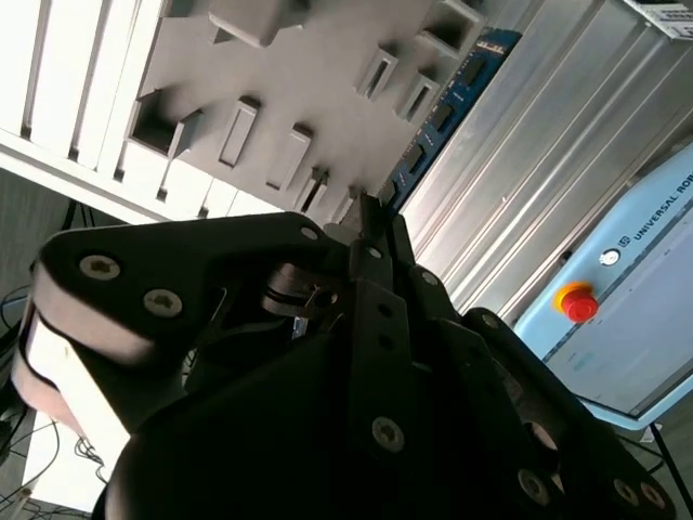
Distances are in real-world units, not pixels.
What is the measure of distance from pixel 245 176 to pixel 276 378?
31.8cm

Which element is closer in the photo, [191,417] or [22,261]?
[191,417]

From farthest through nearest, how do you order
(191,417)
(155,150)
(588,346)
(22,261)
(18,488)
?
1. (18,488)
2. (22,261)
3. (588,346)
4. (155,150)
5. (191,417)

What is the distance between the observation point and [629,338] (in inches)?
17.10

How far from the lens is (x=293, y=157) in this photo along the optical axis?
1.160 ft

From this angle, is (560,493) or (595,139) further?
(595,139)

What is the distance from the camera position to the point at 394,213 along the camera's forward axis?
158 mm

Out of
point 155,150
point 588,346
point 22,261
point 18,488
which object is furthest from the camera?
point 18,488

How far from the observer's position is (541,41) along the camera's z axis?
0.323 m

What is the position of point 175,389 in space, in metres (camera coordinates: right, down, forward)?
(-0.029, 0.023, 0.074)

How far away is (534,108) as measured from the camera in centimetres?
34.8

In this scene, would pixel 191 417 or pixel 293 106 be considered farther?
pixel 293 106

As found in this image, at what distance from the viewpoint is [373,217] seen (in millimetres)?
152

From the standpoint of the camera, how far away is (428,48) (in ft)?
1.056

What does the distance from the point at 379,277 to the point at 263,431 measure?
5.9 cm

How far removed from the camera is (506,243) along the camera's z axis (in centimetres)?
41.1

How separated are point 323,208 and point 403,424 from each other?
0.326 meters

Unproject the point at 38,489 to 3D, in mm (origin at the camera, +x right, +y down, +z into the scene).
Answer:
(-1323, 1002, 1830)

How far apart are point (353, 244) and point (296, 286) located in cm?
2.4

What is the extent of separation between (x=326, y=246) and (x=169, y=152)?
9.85 inches

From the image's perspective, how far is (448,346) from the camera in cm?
9.5

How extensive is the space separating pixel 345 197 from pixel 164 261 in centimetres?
29.6

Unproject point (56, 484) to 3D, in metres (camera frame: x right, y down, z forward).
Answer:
(-1.230, 0.973, 1.809)
